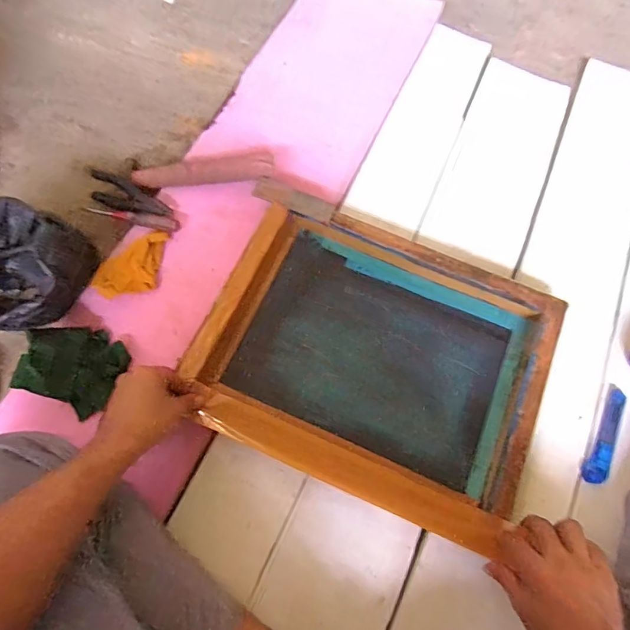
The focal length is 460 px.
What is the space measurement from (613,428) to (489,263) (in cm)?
28.0

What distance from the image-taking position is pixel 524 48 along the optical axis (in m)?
0.853

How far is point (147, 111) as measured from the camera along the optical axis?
830mm

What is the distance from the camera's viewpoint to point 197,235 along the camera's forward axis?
75.1 centimetres

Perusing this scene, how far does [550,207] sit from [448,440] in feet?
1.356

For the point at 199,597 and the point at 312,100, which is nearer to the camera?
the point at 199,597

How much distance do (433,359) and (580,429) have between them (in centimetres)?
21.0

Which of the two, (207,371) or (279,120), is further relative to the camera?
(279,120)

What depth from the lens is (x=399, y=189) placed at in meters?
0.747

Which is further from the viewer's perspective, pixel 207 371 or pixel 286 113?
pixel 286 113

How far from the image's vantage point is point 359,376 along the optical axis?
2.166ft

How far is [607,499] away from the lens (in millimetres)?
566

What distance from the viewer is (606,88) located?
0.808 m

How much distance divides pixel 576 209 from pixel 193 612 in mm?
776

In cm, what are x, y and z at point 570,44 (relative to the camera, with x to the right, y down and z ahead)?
(48.1, -51.0, 85.9)

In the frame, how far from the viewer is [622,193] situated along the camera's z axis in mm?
741

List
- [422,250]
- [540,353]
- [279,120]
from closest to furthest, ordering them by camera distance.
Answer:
[540,353] → [422,250] → [279,120]

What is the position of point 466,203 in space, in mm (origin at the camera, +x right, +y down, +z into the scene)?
(247, -182, 743)

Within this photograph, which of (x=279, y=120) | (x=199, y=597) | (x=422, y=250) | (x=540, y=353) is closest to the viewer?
(x=199, y=597)

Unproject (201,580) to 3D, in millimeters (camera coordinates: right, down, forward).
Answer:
(-125, 292, 500)

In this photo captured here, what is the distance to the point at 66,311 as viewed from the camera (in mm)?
635

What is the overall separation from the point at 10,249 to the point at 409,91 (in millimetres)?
679

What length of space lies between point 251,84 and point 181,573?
0.770 m
